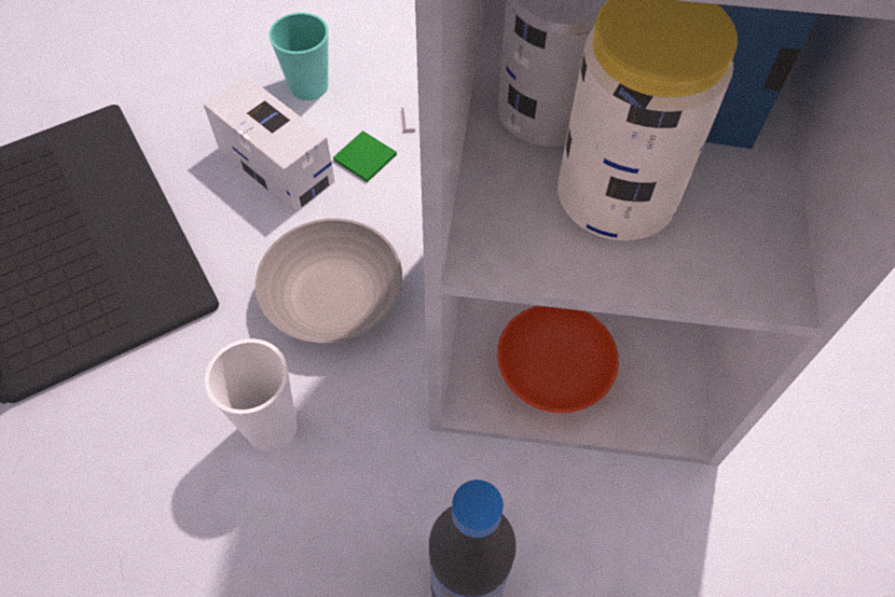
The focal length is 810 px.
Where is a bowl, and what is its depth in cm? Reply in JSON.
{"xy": [557, 358], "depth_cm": 76.4}
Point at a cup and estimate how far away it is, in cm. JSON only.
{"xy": [305, 64], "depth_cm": 89.5}
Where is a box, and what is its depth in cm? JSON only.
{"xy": [270, 143], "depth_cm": 82.2}
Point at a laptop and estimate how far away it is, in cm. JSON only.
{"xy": [87, 254], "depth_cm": 82.3}
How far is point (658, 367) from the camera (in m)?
0.764
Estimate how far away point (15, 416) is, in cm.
74.7
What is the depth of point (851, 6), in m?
0.309
